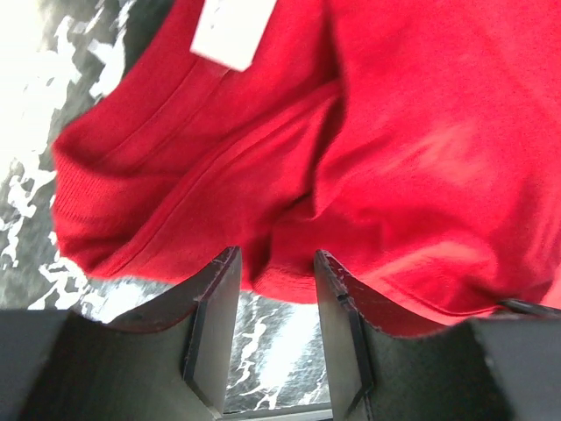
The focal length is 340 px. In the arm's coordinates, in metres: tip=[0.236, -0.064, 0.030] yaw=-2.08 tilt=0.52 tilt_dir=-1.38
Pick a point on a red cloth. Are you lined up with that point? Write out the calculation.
Red cloth: pixel (387, 136)
Spot straight below the gripper: (271, 249)
Gap right in the picture: about 0.052 m
Gap up in the picture: about 0.047 m
Picture right, in the arm's axes = (cos(yaw), sin(yaw)) = (cos(-2.08), sin(-2.08)) = (-0.487, -0.873)
Picture up, in the arm's axes = (-sin(yaw), cos(yaw)) = (0.873, -0.487)
Move = gap right * picture right + gap up * picture up = 0.052 * (-0.487, -0.873) + 0.047 * (0.873, -0.487) = (0.016, -0.068) m
New position = tip + move = (0.236, -0.064) + (0.016, -0.068) = (0.252, -0.132) m
Length of the move = sqrt(0.016^2 + (-0.068)^2) = 0.070 m
Lined up (within 0.02 m)? 0.070 >= 0.02, so no
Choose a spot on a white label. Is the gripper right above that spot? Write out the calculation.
White label: pixel (230, 28)
Spot straight below the gripper: (271, 249)
Gap right in the picture: about -0.012 m
Gap up in the picture: about 0.089 m
Picture right, in the arm's axes = (cos(yaw), sin(yaw)) = (cos(-2.08), sin(-2.08)) = (-0.487, -0.873)
Picture up, in the arm's axes = (-sin(yaw), cos(yaw)) = (0.873, -0.487)
Move = gap right * picture right + gap up * picture up = -0.012 * (-0.487, -0.873) + 0.089 * (0.873, -0.487) = (0.084, -0.033) m
New position = tip + move = (0.236, -0.064) + (0.084, -0.033) = (0.320, -0.097) m
Length of the move = sqrt(0.084^2 + (-0.033)^2) = 0.090 m
Lined up (within 0.02 m)? 0.090 >= 0.02, so no
